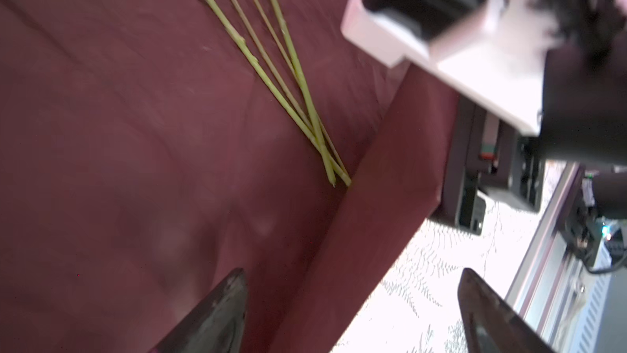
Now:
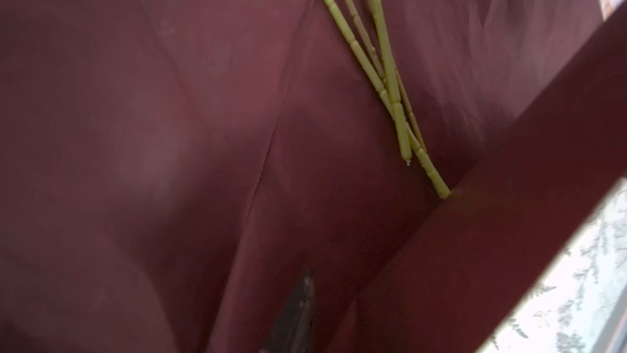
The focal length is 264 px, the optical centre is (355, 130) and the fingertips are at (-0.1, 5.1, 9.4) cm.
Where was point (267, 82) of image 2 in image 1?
[230, 145]
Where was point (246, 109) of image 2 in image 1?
[217, 166]
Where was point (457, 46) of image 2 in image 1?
[367, 97]
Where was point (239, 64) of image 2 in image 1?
[209, 137]
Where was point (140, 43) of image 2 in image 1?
[142, 134]
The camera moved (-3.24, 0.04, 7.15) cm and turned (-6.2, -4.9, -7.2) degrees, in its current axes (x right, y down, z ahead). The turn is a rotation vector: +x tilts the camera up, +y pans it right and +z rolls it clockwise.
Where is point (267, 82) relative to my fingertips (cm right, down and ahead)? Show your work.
Same point in image 1: (230, 145)
Lens distortion: small, but non-square pixels can throw off triangulation
Depth ≈ 12.9 cm
Right of the camera = (x − centre x) × depth / focal length = (267 − 355) × 12.9 / 264 = -4.3 cm
Down from the camera = (y − centre y) × depth / focal length = (82 − 130) × 12.9 / 264 = -2.3 cm
Offset = (right, down, depth) − fingertips = (-4.3, -2.3, 12.9) − (-0.1, 5.1, 9.4) = (-4.2, -7.4, 3.5) cm
Would the fingertips close on that exact spot? no
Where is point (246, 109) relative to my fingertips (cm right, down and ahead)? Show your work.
Same point in image 1: (217, 166)
Lens distortion: small, but non-square pixels can throw off triangulation
Depth ≈ 12.4 cm
Right of the camera = (x − centre x) × depth / focal length = (246 − 355) × 12.4 / 264 = -5.1 cm
Down from the camera = (y − centre y) × depth / focal length = (109 − 130) × 12.4 / 264 = -1.0 cm
Offset = (right, down, depth) − fingertips = (-5.1, -1.0, 12.4) − (-0.1, 5.1, 9.4) = (-5.0, -6.1, 3.0) cm
Would the fingertips close on that exact spot? no
